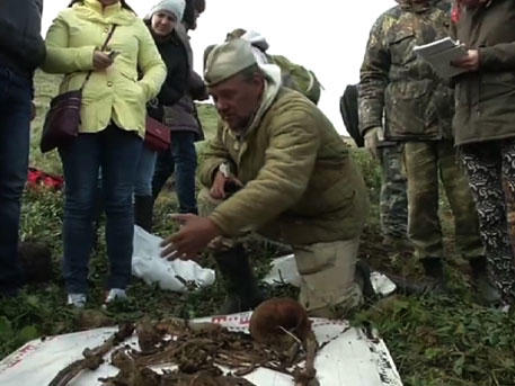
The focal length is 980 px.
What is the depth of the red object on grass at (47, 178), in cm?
795.3
